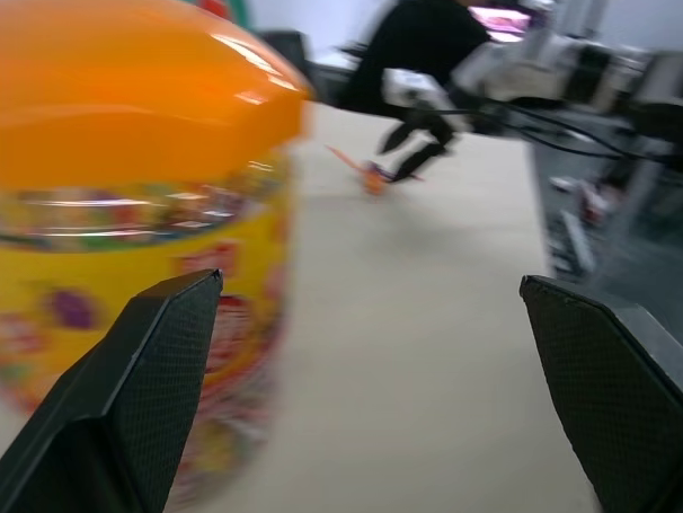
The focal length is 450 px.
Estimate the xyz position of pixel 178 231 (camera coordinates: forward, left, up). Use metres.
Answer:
(0.130, 0.048, 0.007)

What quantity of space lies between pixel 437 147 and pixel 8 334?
45.9 centimetres

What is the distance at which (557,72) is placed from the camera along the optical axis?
1.292 ft

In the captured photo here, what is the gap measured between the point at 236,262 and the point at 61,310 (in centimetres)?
5.1

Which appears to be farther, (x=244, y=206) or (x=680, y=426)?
(x=244, y=206)

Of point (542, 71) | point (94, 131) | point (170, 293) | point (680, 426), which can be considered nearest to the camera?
point (680, 426)

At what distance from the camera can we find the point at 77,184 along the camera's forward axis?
0.11 m

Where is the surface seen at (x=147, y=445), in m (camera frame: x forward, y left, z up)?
(0.064, 0.028, -0.028)

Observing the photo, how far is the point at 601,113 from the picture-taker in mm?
390

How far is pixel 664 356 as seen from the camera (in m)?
0.06

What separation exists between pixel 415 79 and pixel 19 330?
47.7cm

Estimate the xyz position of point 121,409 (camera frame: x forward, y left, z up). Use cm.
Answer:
(5.7, 2.9, -2.0)

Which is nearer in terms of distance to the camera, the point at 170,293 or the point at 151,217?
the point at 170,293

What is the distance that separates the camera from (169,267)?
13.0 cm

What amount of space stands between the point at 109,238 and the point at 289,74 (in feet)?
0.27

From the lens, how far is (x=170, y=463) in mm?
71

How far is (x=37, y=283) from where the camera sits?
119mm

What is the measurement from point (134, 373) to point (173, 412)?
0.01 metres

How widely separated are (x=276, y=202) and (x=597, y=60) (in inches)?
14.16

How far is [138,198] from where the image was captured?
12.2 centimetres

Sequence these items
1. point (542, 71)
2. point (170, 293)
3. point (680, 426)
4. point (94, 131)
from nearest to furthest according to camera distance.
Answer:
1. point (680, 426)
2. point (170, 293)
3. point (94, 131)
4. point (542, 71)

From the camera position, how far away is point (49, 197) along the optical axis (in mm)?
114
